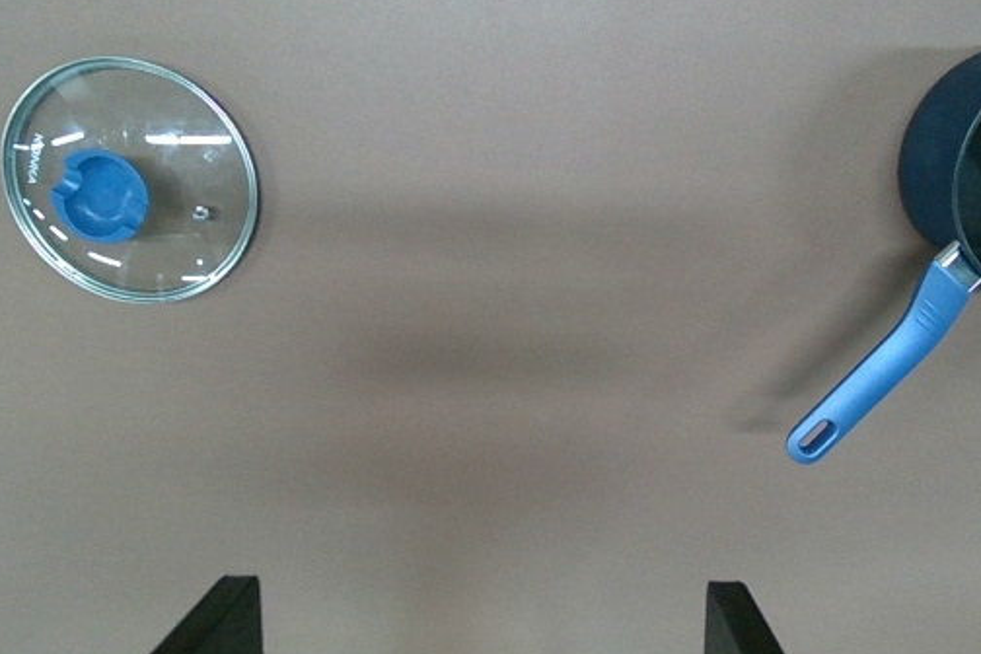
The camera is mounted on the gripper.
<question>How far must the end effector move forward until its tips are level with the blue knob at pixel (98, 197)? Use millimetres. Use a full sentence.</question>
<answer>In the pointing direction, the distance still to close between the jaws and the blue knob at pixel (98, 197) is 328 millimetres.</answer>
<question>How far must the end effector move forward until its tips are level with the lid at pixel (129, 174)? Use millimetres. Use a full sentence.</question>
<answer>In the pointing direction, the distance still to close between the jaws and the lid at pixel (129, 174) is 323 millimetres.</answer>
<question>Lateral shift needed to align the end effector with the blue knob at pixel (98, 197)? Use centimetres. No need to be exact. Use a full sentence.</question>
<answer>Relative to the jaws, the side-to-side position of the blue knob at pixel (98, 197) is 27 centimetres left.</answer>
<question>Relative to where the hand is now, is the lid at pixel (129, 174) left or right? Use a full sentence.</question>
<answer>To grasp the lid at pixel (129, 174), the jaws have to slide left.</answer>
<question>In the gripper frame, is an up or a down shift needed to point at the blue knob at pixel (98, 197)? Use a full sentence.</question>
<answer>In gripper coordinates, the vertical direction toward the blue knob at pixel (98, 197) is up.</answer>
